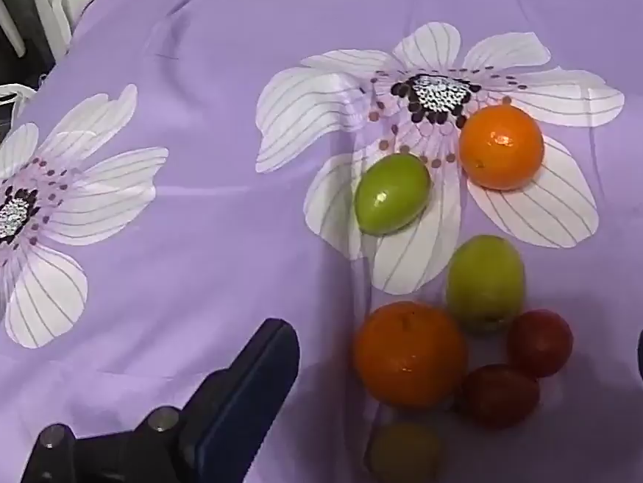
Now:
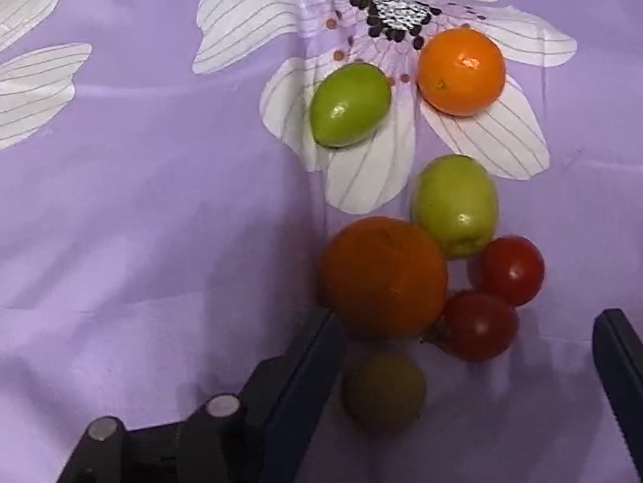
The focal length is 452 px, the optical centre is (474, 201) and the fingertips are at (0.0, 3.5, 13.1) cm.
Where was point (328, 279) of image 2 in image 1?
[355, 358]
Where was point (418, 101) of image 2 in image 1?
[464, 180]
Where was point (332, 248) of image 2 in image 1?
[361, 331]
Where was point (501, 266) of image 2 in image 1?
[527, 339]
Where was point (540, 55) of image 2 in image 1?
[586, 116]
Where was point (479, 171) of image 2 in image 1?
[510, 248]
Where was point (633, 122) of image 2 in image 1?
out of view
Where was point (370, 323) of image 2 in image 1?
[390, 397]
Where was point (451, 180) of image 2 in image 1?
[475, 261]
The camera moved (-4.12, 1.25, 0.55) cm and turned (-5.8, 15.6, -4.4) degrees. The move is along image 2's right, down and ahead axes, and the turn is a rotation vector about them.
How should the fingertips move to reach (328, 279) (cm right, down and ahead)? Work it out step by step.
Same point in image 1: (355, 358)
Lens distortion: significant, but it mostly cancels in the depth
Corrected for the turn = (355, 358) rotated by (5.8, -15.6, 4.4) degrees = (204, 308)
Parallax in x = 204 - 328 = -124 px
Pixels from centre = 204 - 474 = -270 px
Depth = (focal length · move right - pixels from centre · move ahead) / parallax = (452 · (-4.12) - (-270) · 0.55) / (-124) = (-1862.24 - (-148.5)) / (-124) = -1713.74 / (-124) = 13.8 cm
Right of the camera ≈ -4.7 cm
Down from the camera ≈ 2.5 cm
From the fingertips = (right, down, depth) - fingertips = (-4.7, 2.5, 13.8) - (0.0, 3.5, 13.1) = (-4.7, -1.0, 0.7) cm
Would closing now pinch that exact spot? maybe
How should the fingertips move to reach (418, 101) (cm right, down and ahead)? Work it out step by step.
Same point in image 1: (464, 180)
Lens distortion: small
Corrected for the turn = (464, 180) rotated by (5.8, -15.6, 4.4) degrees = (340, 126)
Parallax in x = 340 - 418 = -78 px
Pixels from centre = 340 - 474 = -134 px
Depth = (focal length · move right - pixels from centre · move ahead) / parallax = (452 · (-4.12) - (-134) · 0.55) / (-78) = (-1862.24 - (-73.7)) / (-78) = -1788.54 / (-78) = 22.9 cm
Right of the camera = (x - centre x) · depth / focal length = (418 - 474) · 22.9 / 452 = -2.8 cm
Down from the camera = (y - centre y) · depth / focal length = (101 - 201) · 22.9 / 452 = -5.1 cm
From the fingertips = (right, down, depth) - fingertips = (-2.8, -5.1, 22.9) - (0.0, 3.5, 13.1) = (-2.8, -8.6, 9.8) cm
Would closing now pinch that exact spot? no
